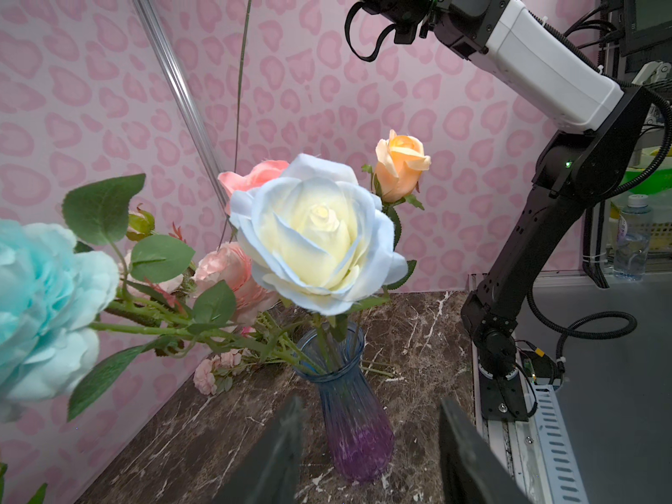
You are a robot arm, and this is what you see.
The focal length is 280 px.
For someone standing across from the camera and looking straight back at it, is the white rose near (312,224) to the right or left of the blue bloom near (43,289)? Left.
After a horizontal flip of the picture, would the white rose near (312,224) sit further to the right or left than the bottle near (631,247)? Right.
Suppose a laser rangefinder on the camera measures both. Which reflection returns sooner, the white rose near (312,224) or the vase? The white rose.
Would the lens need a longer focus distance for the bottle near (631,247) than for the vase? Yes.
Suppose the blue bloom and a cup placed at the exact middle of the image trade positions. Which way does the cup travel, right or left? Left.
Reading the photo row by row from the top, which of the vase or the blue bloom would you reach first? The blue bloom.
